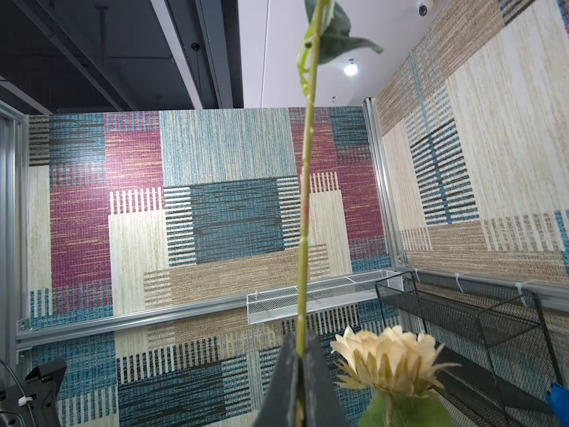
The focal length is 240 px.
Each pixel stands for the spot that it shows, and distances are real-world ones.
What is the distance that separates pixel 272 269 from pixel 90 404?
1.751 ft

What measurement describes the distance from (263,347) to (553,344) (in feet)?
2.062

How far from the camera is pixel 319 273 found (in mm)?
748

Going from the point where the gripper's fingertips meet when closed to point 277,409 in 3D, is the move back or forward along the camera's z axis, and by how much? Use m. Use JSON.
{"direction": "back", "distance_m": 0.034}

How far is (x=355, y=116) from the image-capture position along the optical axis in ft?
2.707

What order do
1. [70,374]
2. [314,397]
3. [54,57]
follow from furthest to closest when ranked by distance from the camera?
[54,57], [70,374], [314,397]

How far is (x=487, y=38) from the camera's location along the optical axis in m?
0.412

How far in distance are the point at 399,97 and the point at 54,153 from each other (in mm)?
958

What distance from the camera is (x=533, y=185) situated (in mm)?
379

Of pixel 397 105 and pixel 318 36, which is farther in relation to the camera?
pixel 397 105

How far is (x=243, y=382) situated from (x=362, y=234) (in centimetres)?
53.8

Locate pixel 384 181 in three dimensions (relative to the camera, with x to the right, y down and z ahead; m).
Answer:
(0.335, -0.100, 0.783)

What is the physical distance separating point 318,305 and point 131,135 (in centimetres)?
69.0

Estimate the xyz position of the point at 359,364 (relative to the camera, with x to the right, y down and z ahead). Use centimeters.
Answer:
(5.9, 11.1, 18.7)

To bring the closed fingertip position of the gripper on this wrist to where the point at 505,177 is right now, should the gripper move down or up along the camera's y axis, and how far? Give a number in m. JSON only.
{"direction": "up", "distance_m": 0.112}

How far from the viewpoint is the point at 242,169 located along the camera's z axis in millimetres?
746

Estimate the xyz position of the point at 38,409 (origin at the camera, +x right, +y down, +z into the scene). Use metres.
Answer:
(-0.341, 0.254, 0.359)

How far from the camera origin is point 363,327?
2.450ft

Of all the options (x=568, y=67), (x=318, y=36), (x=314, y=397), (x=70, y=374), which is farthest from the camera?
(x=70, y=374)

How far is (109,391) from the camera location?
25.09 inches

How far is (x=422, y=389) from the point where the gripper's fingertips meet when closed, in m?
0.148

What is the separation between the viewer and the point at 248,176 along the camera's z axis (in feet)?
2.447

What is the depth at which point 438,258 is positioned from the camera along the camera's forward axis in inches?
24.24

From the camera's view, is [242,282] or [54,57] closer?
[242,282]

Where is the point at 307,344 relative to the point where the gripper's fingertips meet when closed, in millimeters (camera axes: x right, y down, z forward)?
(3, -7, -11)

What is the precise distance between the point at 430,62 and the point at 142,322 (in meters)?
0.930
